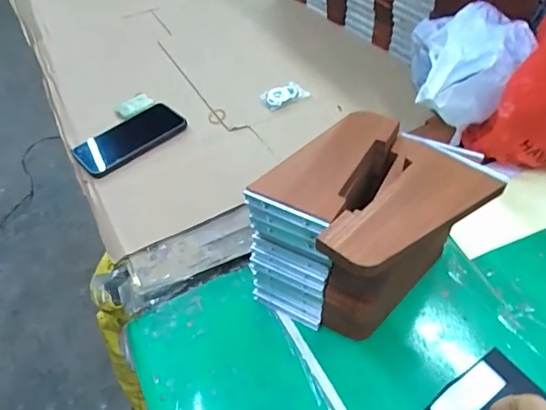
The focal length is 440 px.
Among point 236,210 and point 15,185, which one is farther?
point 15,185

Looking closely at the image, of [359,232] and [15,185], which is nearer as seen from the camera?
[359,232]

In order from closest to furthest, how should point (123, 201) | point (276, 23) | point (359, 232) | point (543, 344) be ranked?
point (359, 232)
point (543, 344)
point (123, 201)
point (276, 23)

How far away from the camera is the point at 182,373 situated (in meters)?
0.427

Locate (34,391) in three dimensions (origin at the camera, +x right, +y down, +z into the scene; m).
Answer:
(-0.612, 0.477, 1.117)

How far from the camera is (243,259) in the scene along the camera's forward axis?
1.696 ft

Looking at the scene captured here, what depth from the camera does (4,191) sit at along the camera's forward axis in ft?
5.525

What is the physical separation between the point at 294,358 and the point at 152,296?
167mm

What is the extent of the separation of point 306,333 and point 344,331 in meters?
0.044

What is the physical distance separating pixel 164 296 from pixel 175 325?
3.6 centimetres

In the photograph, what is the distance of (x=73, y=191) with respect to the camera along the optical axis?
1.570m

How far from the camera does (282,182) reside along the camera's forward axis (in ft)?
1.209

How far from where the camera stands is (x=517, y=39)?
60.9 cm

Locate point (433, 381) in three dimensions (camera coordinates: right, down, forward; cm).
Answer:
(15.0, 16.5, 40.7)

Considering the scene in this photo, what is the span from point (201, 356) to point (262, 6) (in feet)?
2.912

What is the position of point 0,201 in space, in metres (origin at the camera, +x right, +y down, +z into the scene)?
(-1.043, -0.015, 1.670)

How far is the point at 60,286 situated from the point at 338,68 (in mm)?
1039

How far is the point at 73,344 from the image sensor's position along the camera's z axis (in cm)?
119.8

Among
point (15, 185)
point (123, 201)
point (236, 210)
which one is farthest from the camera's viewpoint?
point (15, 185)

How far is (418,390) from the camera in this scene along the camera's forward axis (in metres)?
0.404

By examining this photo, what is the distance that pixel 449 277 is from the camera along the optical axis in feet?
1.597

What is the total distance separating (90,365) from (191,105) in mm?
748
